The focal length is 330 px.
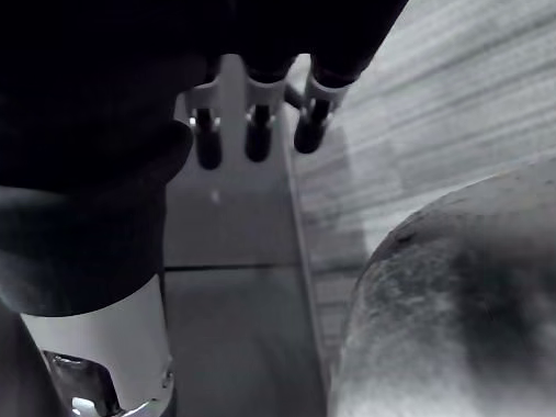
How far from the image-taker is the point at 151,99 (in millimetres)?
48

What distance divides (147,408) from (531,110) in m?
0.62

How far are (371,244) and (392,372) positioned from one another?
0.59 meters

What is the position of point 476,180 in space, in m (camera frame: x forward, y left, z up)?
(0.544, -0.319, 0.046)

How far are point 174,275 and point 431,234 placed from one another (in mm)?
263

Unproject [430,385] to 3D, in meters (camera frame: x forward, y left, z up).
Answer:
(0.071, -0.032, -0.037)

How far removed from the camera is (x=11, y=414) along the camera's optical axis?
0.656ft

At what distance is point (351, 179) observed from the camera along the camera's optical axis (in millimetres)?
688

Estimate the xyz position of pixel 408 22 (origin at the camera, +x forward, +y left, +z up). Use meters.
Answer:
(0.626, -0.243, 0.348)

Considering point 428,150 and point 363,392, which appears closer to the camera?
point 363,392

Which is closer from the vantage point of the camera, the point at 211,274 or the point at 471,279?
the point at 471,279

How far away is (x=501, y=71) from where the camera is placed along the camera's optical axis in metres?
0.53

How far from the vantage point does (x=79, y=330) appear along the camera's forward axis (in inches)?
2.34

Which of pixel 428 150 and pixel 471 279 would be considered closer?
pixel 471 279

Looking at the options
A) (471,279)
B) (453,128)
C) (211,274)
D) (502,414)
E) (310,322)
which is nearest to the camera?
(502,414)

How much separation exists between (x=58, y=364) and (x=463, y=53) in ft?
2.23

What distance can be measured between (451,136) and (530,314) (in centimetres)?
57.4

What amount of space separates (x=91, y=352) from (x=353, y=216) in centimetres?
64.6

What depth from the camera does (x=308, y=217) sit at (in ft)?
2.46

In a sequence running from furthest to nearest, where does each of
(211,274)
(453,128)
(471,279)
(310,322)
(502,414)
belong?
1. (453,128)
2. (310,322)
3. (211,274)
4. (471,279)
5. (502,414)

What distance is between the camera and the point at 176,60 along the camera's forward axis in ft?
0.15

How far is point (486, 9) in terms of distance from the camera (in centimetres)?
54.6

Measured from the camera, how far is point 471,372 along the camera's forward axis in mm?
69
